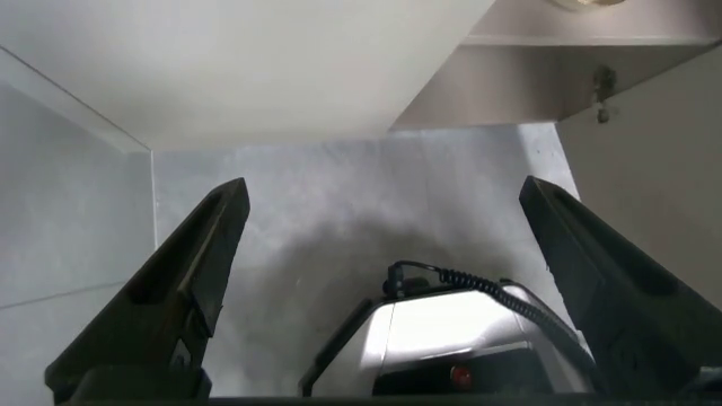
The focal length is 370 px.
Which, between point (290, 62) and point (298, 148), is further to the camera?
point (298, 148)

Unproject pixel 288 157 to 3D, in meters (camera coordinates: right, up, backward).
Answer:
(-0.151, 0.099, -0.782)

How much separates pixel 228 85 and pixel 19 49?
16.8 cm

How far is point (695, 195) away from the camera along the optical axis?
0.56m

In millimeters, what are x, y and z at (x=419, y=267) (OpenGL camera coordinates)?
(96, -104, -609)

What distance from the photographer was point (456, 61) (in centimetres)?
74.2

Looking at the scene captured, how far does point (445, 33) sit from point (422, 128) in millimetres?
362

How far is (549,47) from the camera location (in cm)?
77.8

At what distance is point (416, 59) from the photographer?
40.3 cm

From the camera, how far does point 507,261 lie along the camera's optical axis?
857 mm

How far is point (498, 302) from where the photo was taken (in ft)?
1.89

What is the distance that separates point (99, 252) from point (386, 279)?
51.6 cm

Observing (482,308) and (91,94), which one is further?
(482,308)

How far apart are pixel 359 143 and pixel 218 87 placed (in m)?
0.43

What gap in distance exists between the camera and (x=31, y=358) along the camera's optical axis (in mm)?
374

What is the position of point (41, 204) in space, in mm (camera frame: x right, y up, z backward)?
(-346, -1, -400)

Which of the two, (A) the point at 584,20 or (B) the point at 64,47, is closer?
(B) the point at 64,47

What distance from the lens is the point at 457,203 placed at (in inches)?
33.39

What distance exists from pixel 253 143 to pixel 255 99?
188 millimetres

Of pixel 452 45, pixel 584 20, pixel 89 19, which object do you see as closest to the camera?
pixel 89 19

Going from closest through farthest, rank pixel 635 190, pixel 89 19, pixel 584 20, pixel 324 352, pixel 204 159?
1. pixel 89 19
2. pixel 584 20
3. pixel 324 352
4. pixel 635 190
5. pixel 204 159

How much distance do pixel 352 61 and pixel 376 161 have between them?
1.427 ft

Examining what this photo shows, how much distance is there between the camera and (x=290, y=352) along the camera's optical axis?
0.75 metres
